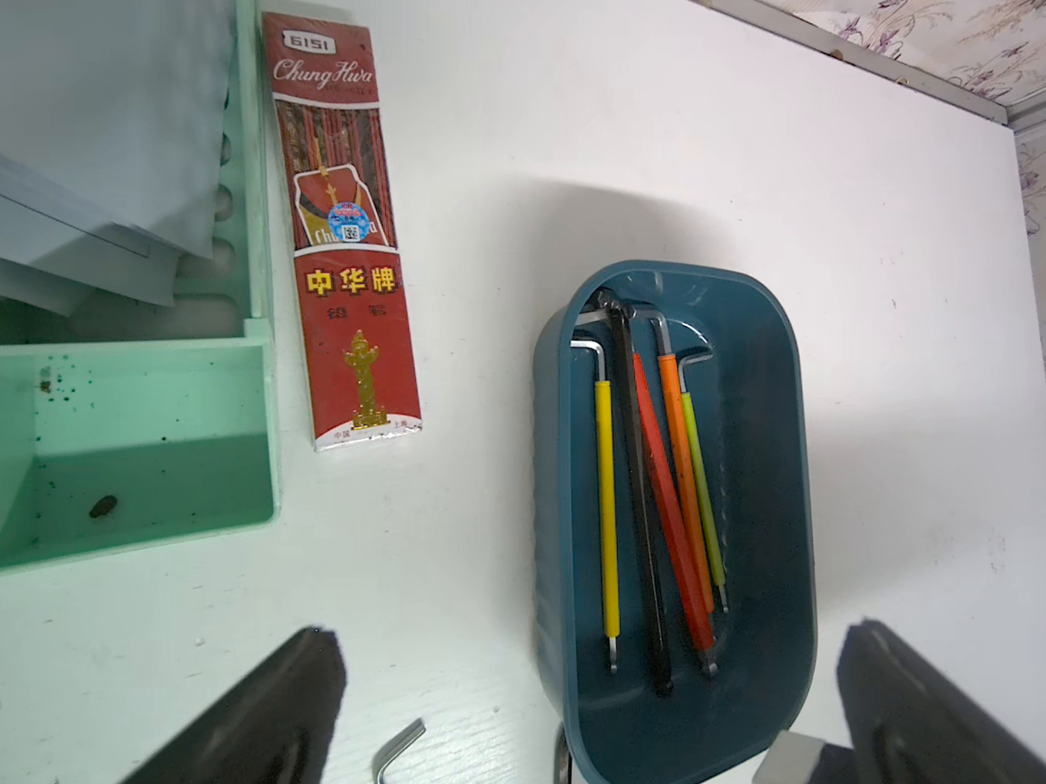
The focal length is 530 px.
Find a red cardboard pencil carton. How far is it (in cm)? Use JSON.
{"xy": [349, 275], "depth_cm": 25.3}
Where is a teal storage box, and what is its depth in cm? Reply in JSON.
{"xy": [647, 743], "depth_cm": 28.1}
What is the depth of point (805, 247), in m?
0.447
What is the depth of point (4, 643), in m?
0.198
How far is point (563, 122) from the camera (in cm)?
34.2
